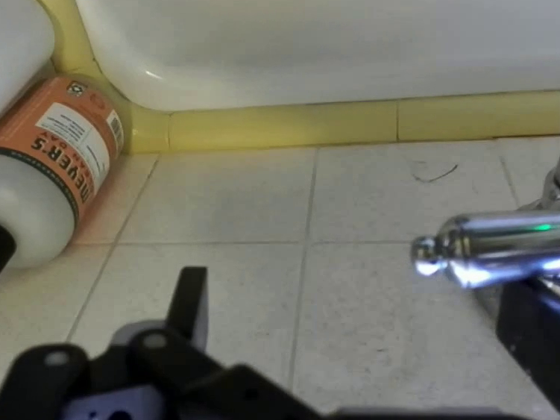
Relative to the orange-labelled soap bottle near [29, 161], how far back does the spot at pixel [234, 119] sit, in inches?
4.0
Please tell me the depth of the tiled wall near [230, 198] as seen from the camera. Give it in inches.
12.9
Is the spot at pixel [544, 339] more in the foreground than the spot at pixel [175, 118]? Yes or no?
Yes.
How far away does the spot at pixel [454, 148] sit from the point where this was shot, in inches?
13.4
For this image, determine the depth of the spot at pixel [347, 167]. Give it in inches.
13.3
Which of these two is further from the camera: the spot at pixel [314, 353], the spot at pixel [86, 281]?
spot at pixel [86, 281]
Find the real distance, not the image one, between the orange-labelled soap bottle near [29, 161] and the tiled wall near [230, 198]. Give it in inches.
4.5
